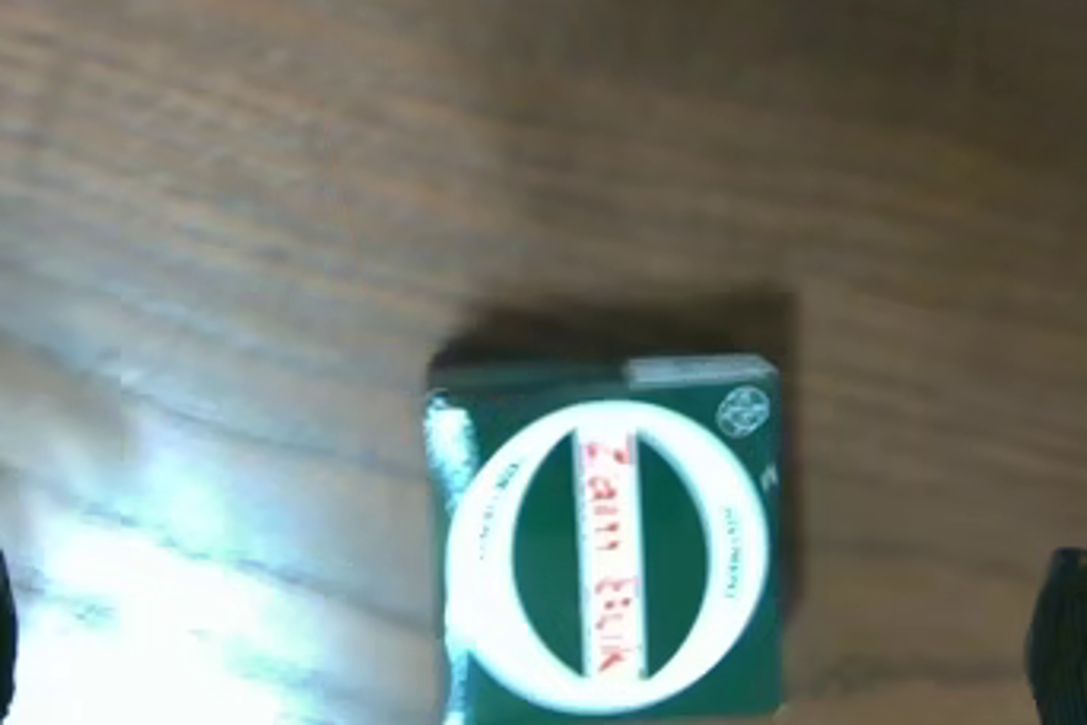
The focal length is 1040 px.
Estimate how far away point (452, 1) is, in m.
0.198
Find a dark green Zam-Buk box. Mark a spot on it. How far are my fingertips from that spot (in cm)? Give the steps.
Where the fingertips would meet: at (516, 628), depth: about 9.5 cm
Dark green Zam-Buk box: at (602, 462), depth: about 18.1 cm
Ahead = object depth - fingertip depth = 18.1 - 9.5 = 8.6 cm
Right of the fingertips: about 1.5 cm
Down from the fingertips: about 0.3 cm
Straight-line distance = sqrt(ahead^2 + right^2 + down^2) = sqrt(8.6^2 + 1.5^2 + 0.3^2) = 8.7 cm
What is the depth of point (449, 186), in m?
0.201
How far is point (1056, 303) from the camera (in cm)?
21.0
